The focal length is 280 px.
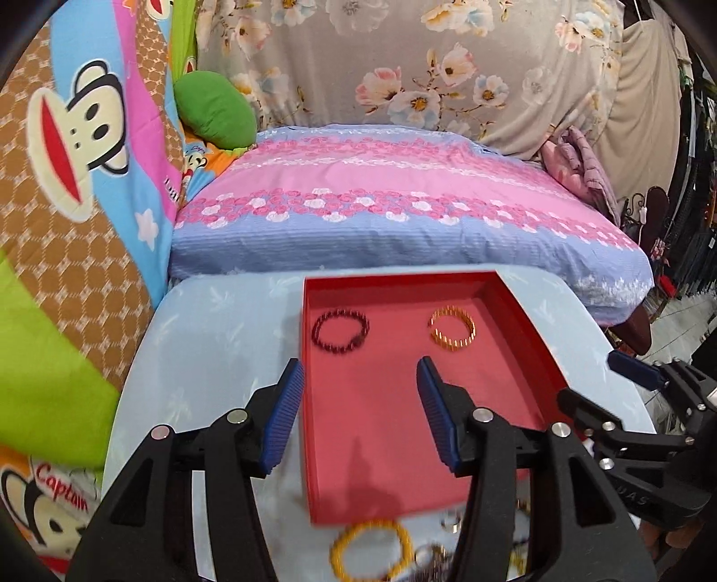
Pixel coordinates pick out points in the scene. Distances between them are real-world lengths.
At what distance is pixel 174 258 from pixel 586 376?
63.9cm

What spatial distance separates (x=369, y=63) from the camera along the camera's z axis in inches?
29.85

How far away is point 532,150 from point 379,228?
3.456 feet

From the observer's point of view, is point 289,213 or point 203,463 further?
point 289,213

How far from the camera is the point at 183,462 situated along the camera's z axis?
0.193 ft

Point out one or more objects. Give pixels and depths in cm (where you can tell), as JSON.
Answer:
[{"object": "pale blue rounded desk", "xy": [215, 331], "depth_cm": 29.1}, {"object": "dark red beaded bracelet", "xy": [342, 331]}, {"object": "yellow beaded bracelet", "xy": [372, 553]}, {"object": "shallow red cardboard tray", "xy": [516, 311], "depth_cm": 28.0}, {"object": "open gold chain-link bangle", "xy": [453, 329]}]

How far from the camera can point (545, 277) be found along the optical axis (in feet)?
1.32

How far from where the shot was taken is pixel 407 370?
26.8 cm

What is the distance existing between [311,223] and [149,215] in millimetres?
253

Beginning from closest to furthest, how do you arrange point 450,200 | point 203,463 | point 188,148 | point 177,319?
point 203,463 → point 177,319 → point 450,200 → point 188,148

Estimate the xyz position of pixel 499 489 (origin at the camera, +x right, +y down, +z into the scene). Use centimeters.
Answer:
(3.3, 4.6, 4.5)

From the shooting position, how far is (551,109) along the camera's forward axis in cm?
76.4

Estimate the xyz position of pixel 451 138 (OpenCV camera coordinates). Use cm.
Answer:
(36.6, -60.0, 91.9)

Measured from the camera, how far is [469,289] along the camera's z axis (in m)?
0.34

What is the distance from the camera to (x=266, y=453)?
0.210 feet

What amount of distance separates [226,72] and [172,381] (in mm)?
1000

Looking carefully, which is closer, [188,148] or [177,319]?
[177,319]

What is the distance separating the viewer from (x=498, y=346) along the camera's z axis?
291mm
